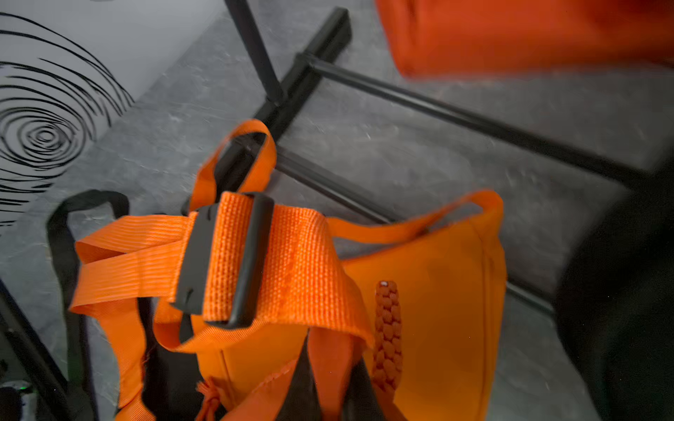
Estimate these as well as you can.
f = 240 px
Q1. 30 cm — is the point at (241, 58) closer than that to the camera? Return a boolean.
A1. false

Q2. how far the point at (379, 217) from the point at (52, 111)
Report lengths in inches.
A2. That's roughly 22.4 in.

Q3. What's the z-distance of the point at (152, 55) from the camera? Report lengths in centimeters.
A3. Estimated at 48.1 cm.

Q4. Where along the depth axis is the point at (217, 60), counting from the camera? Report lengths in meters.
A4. 0.441 m, roughly.

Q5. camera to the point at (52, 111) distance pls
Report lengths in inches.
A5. Estimated at 15.7 in.

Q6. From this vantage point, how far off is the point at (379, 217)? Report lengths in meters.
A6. Close to 0.264 m.

